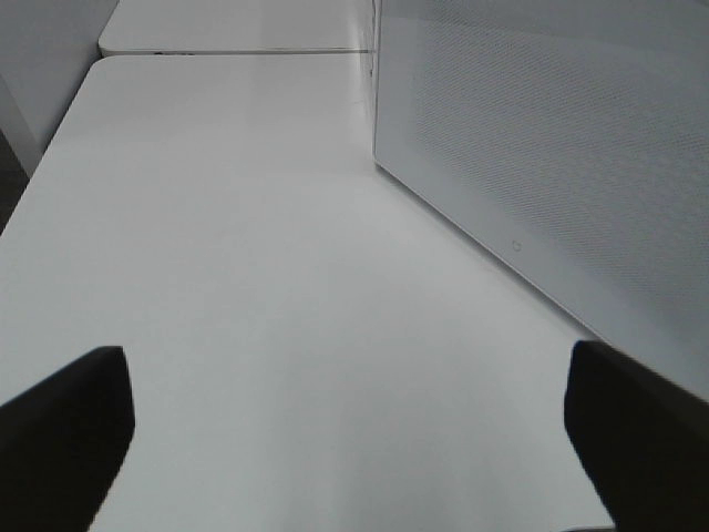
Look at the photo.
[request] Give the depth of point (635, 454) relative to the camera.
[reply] 97 millimeters
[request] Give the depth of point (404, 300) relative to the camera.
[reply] 429 millimeters
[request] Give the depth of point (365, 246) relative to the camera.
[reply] 469 millimeters
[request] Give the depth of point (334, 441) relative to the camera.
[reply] 354 millimeters
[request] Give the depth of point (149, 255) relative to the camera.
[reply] 468 millimeters
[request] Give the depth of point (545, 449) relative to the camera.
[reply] 349 millimeters
